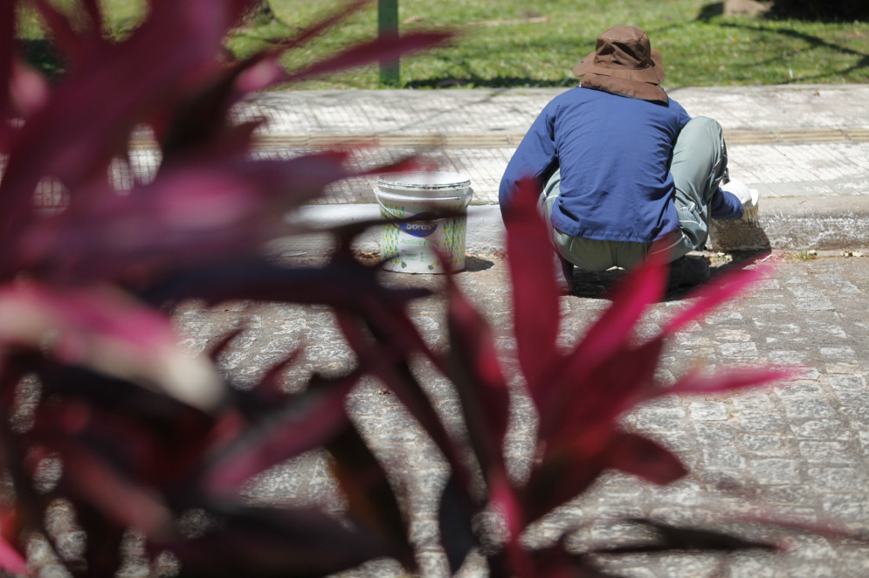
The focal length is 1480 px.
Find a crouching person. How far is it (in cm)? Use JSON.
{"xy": [624, 166], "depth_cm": 470.8}
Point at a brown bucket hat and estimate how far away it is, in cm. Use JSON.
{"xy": [624, 65], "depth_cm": 487.6}
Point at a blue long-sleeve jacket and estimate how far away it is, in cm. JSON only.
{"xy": [607, 166], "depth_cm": 470.5}
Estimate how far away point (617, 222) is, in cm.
471.4
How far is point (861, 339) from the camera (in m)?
4.533
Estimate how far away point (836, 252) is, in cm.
547.0
